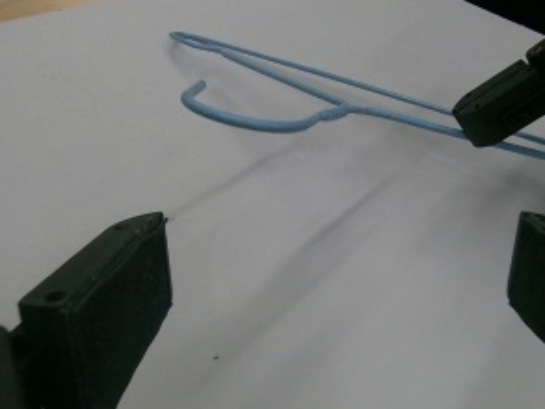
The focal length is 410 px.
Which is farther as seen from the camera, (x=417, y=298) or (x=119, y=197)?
(x=119, y=197)

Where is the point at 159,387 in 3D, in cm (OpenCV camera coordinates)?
(-4.7, 7.6, 16.9)

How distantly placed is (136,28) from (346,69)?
0.187 m

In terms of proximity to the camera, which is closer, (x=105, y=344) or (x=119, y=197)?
(x=105, y=344)

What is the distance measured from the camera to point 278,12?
40.6 centimetres

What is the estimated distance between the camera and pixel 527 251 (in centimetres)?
8.4

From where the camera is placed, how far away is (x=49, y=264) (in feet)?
0.667

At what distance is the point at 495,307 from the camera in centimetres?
20.2

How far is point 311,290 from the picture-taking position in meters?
0.203

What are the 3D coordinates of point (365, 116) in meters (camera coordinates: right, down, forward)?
(0.071, -0.067, 0.303)

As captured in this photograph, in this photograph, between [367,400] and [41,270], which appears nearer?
[367,400]

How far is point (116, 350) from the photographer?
2.94 inches

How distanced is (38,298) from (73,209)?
17.9 centimetres

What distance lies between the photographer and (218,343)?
0.183 m

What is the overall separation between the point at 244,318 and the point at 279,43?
0.867 feet

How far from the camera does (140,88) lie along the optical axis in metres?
0.304

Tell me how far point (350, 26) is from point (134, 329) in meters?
0.390

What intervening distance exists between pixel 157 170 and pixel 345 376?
6.29 inches

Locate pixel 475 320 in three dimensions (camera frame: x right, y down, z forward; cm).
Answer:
(10.3, 5.9, 19.7)

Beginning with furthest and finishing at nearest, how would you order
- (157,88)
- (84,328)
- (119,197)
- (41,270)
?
(157,88), (119,197), (41,270), (84,328)

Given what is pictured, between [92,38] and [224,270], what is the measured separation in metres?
0.253

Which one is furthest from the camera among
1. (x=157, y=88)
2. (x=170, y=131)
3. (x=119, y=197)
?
(x=157, y=88)

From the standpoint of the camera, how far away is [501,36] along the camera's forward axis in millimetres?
414
